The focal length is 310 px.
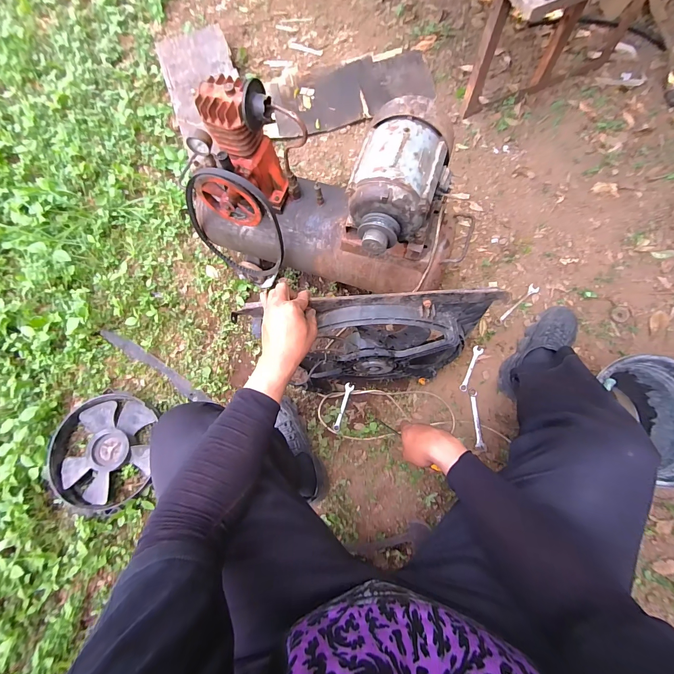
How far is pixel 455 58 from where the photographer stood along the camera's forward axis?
3.934 feet

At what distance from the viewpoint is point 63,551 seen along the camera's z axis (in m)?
0.763

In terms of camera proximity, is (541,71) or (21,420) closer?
(21,420)

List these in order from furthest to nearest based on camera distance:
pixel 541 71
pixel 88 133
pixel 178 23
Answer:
pixel 178 23 > pixel 88 133 > pixel 541 71

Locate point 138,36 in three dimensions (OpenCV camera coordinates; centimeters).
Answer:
(-83.9, -127.1, 132.4)

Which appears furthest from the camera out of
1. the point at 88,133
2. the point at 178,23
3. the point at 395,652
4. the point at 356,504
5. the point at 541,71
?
the point at 178,23

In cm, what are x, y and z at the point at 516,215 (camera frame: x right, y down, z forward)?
(60.4, -40.8, 105.4)

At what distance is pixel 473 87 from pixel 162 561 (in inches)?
55.39

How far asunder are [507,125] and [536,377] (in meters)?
0.946

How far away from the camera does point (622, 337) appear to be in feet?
2.919

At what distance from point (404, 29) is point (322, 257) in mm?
1167

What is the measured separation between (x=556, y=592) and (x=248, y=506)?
35.9cm

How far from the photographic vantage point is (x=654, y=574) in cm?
69.1

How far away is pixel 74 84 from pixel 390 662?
192.1cm

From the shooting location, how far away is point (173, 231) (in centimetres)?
107.8

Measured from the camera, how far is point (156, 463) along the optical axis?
16.59 inches

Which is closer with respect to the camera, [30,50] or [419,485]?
[419,485]

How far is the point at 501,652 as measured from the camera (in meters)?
0.273

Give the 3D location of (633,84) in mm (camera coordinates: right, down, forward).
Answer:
(1049, -892, 1109)

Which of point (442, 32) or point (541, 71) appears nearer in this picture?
point (541, 71)

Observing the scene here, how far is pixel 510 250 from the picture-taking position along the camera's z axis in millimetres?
1006

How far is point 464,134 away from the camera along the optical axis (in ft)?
3.734

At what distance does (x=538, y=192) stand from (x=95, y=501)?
158.8 centimetres
